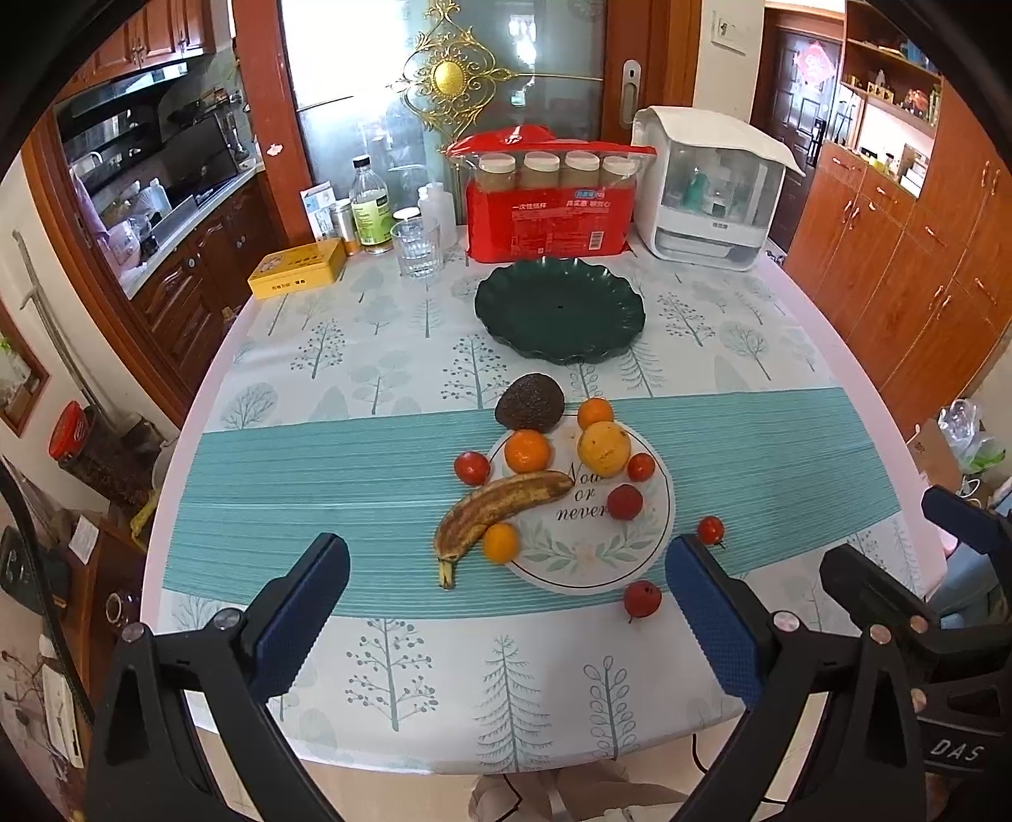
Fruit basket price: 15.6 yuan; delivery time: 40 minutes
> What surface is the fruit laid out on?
A table with a tree-print cloth
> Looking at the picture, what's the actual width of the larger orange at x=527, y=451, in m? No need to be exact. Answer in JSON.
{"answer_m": 0.05}
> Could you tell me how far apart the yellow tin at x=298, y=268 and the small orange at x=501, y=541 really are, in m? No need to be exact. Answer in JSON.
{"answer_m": 0.59}
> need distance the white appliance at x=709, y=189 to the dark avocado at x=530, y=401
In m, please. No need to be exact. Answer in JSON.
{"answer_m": 0.53}
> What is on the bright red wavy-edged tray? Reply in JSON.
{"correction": "the wavy-edged tray is dark green, not red", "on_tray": "nothing"}
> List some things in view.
Banana, avocado, orange fruits, small red fruits, plate, bottle, glass
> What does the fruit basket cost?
15.6 yuan
